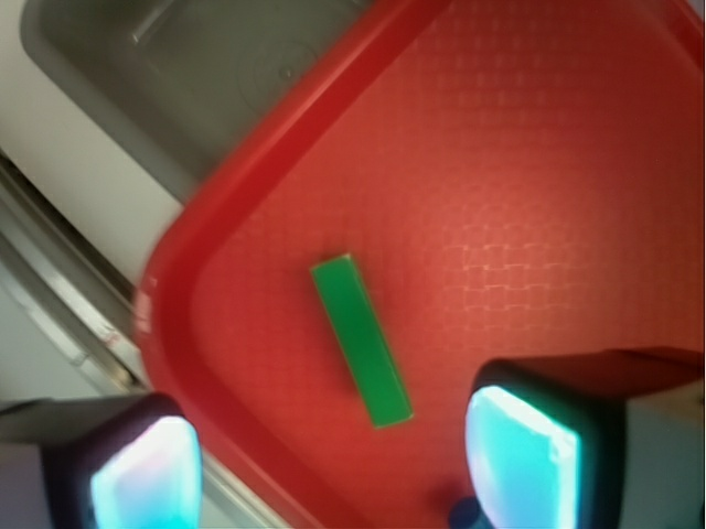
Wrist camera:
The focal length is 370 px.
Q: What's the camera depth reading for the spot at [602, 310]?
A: ~0.155 m.
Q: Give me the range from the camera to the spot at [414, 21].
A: ~0.148 m.
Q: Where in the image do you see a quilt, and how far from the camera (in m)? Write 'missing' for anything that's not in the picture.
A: missing
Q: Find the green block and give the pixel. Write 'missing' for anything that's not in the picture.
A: [361, 341]
